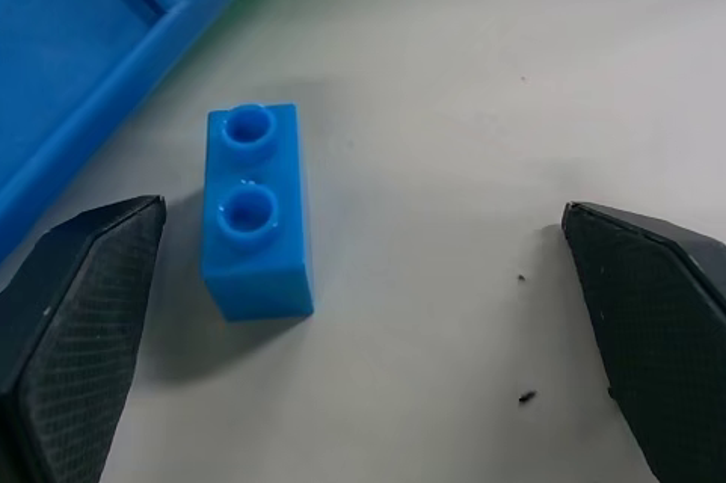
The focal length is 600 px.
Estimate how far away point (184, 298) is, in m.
0.10
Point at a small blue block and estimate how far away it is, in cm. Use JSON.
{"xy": [255, 255], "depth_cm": 8.5}
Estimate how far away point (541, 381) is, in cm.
9.1
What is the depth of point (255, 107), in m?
0.09
